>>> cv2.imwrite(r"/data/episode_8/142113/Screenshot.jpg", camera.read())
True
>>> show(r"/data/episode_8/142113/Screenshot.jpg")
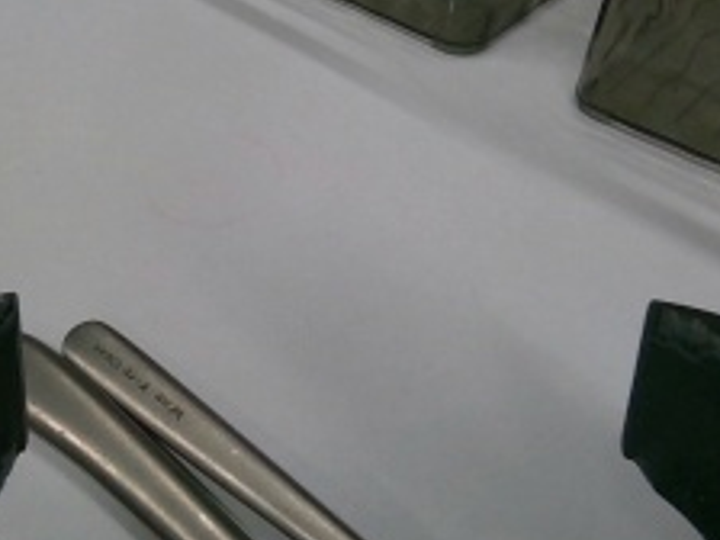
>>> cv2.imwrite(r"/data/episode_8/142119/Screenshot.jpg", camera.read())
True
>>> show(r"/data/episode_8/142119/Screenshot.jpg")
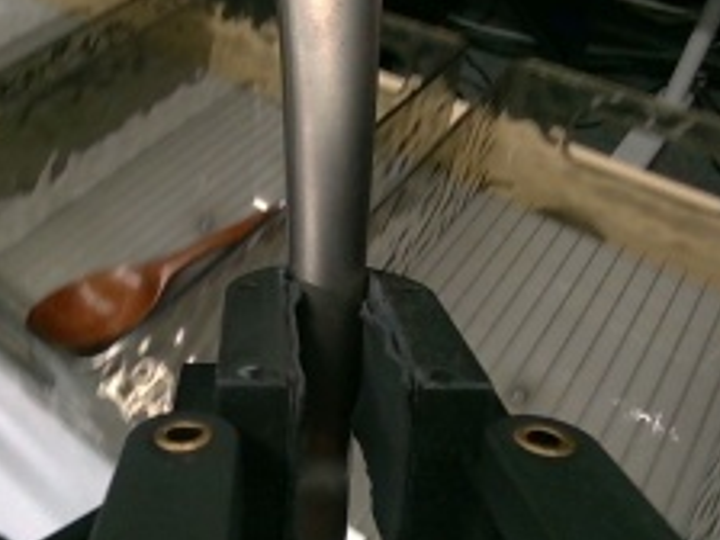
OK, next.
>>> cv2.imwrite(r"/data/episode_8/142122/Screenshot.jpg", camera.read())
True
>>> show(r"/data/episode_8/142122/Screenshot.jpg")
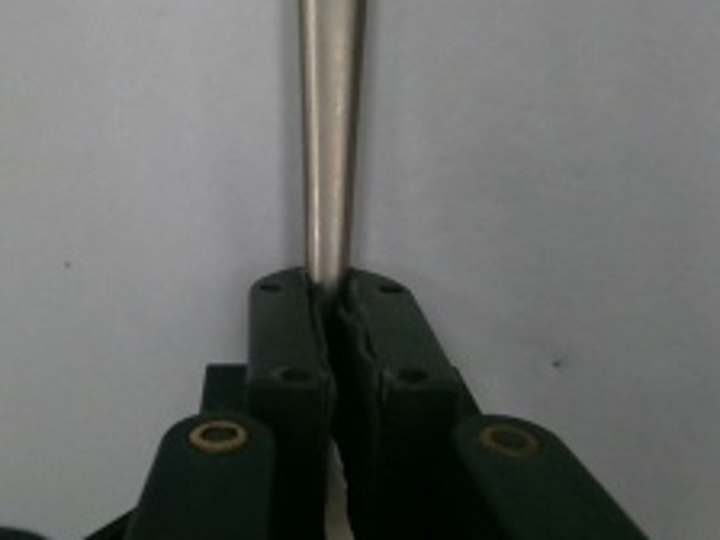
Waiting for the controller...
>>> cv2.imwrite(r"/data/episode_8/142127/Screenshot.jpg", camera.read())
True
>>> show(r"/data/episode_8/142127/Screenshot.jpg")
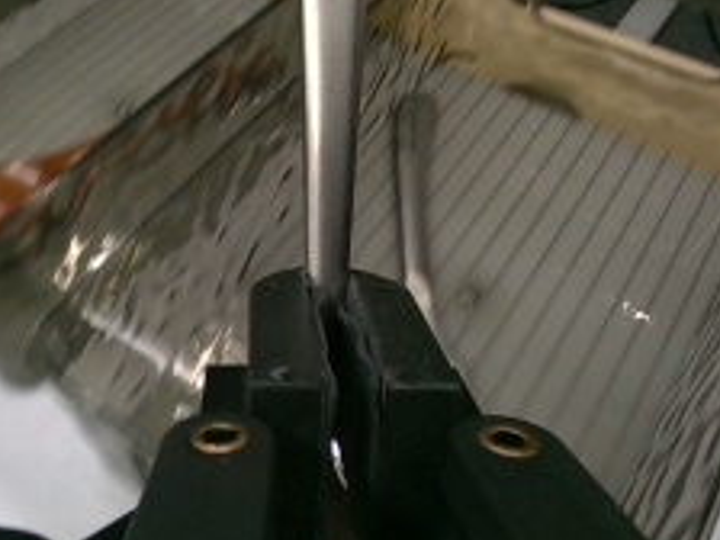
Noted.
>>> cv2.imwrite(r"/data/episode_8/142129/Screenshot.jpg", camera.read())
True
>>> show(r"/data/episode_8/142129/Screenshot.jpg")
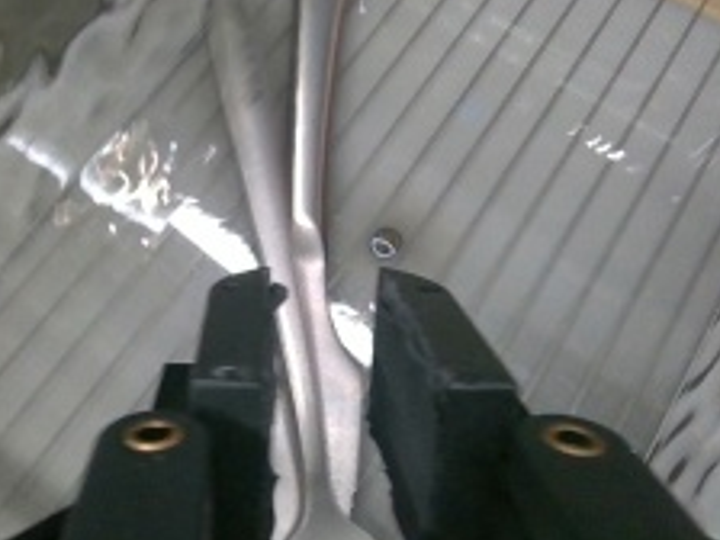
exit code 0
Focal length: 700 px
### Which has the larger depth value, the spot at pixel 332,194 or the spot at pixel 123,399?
The spot at pixel 332,194

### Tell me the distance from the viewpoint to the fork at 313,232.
172mm

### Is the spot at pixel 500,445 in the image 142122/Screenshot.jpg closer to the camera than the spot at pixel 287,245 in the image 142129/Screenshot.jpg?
Yes

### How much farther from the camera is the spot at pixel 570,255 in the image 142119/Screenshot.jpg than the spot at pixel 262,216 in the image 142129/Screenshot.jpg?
204mm

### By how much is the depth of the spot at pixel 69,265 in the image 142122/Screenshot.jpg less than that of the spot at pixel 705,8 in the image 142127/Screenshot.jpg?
186mm

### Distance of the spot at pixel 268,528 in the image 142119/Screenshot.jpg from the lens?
75mm

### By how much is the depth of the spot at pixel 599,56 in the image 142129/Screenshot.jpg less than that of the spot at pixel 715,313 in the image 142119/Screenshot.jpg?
154mm

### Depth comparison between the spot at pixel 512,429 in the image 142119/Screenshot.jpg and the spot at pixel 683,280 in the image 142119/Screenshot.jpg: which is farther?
The spot at pixel 683,280 in the image 142119/Screenshot.jpg

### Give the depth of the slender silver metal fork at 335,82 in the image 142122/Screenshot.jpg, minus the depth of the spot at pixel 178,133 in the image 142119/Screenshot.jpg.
-326mm

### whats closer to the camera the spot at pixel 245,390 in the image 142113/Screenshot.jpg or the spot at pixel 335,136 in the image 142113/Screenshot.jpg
The spot at pixel 245,390 in the image 142113/Screenshot.jpg

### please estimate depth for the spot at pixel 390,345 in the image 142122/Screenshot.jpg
79mm

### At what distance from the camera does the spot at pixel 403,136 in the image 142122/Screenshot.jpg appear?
107mm

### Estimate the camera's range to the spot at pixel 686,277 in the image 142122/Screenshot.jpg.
119mm

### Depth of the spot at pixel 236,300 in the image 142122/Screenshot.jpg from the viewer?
106mm

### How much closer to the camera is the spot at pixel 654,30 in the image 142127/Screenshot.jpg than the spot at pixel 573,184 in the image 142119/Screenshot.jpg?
81mm

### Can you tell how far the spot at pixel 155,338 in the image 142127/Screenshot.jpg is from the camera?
252mm

